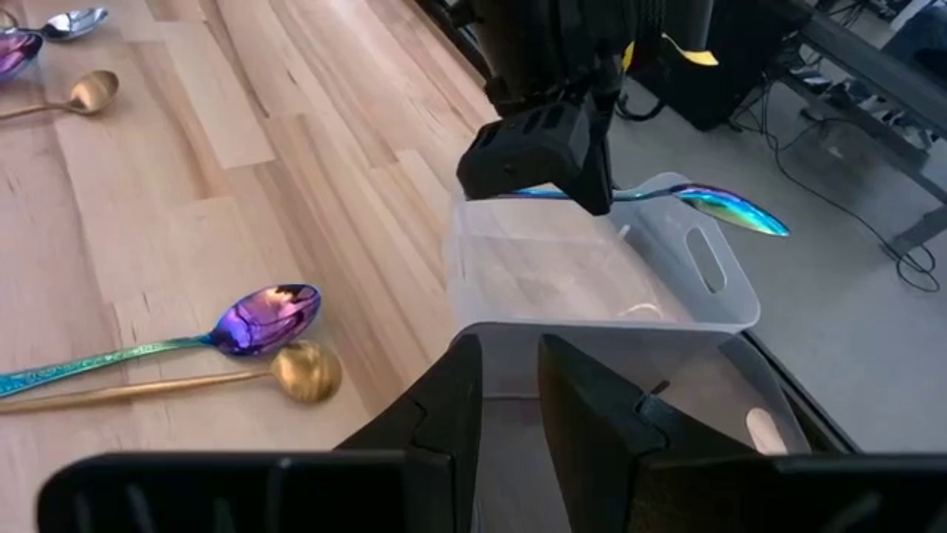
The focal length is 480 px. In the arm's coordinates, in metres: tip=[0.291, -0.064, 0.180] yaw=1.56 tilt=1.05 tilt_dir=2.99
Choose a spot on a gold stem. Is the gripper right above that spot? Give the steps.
Gold stem: pixel (116, 393)
Where the gripper would land: (402, 524)
Gap right in the picture: about -0.162 m
Gap up in the picture: about 0.054 m
Picture right, in the arm's axes = (cos(yaw), sin(yaw)) = (cos(1.56), sin(1.56)) = (0.011, 1.000)
Picture up, in the arm's axes = (-sin(yaw), cos(yaw)) = (-1.000, 0.011)
Move = gap right * picture right + gap up * picture up = -0.162 * (0.011, 1.000) + 0.054 * (-1.000, 0.011) = (-0.056, -0.161) m
Target = tip + move = (0.291, -0.064) + (-0.056, -0.161) = (0.235, -0.225) m
Distance to move = sqrt((-0.056)^2 + (-0.161)^2) = 0.170 m
Lined up (within 0.02 m)? 0.170 >= 0.02, so no
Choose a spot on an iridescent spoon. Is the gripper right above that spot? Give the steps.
Iridescent spoon: pixel (264, 320)
Where the gripper would land: (402, 524)
Gap right in the picture: about -0.095 m
Gap up in the picture: about 0.099 m
Picture right, in the arm's axes = (cos(yaw), sin(yaw)) = (cos(1.56), sin(1.56)) = (0.011, 1.000)
Picture up, in the arm's axes = (-sin(yaw), cos(yaw)) = (-1.000, 0.011)
Move = gap right * picture right + gap up * picture up = -0.095 * (0.011, 1.000) + 0.099 * (-1.000, 0.011) = (-0.100, -0.094) m
Target = tip + move = (0.291, -0.064) + (-0.100, -0.094) = (0.191, -0.158) m
Distance to move = sqrt((-0.100)^2 + (-0.094)^2) = 0.137 m
Lined up (within 0.02 m)? 0.137 >= 0.02, so no
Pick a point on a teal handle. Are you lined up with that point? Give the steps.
Teal handle: pixel (31, 378)
Where the gripper would land: (402, 524)
Gap right in the picture: about -0.203 m
Gap up in the picture: about 0.058 m
Picture right, in the arm's axes = (cos(yaw), sin(yaw)) = (cos(1.56), sin(1.56)) = (0.011, 1.000)
Picture up, in the arm's axes = (-sin(yaw), cos(yaw)) = (-1.000, 0.011)
Move = gap right * picture right + gap up * picture up = -0.203 * (0.011, 1.000) + 0.058 * (-1.000, 0.011) = (-0.060, -0.202) m
Target = tip + move = (0.291, -0.064) + (-0.060, -0.202) = (0.231, -0.266) m
Distance to move = sqrt((-0.060)^2 + (-0.202)^2) = 0.211 m
Lined up (within 0.02 m)? 0.211 >= 0.02, so no
